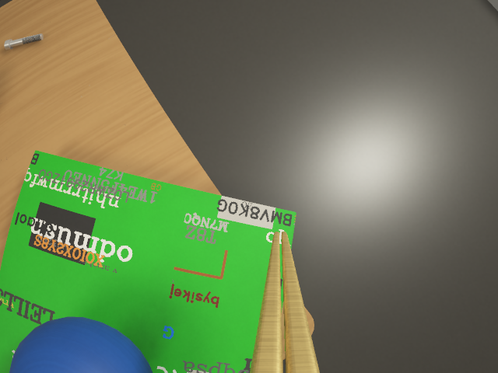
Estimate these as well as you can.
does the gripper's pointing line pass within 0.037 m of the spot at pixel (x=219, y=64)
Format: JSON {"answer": false}
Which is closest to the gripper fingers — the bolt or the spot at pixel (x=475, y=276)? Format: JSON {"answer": "spot at pixel (x=475, y=276)"}
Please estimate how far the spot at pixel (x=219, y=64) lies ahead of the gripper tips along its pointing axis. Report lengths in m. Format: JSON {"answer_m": 0.154}
